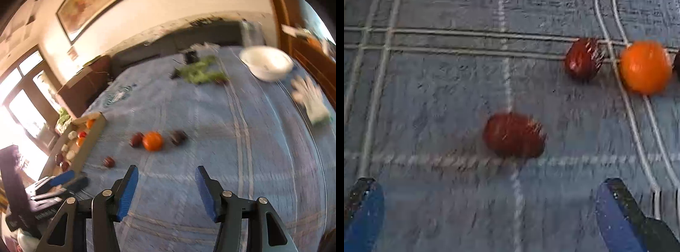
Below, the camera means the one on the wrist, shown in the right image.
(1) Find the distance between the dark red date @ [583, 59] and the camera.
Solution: It's about 20.4 cm away.
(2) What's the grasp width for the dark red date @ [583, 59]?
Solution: About 2.2 cm.
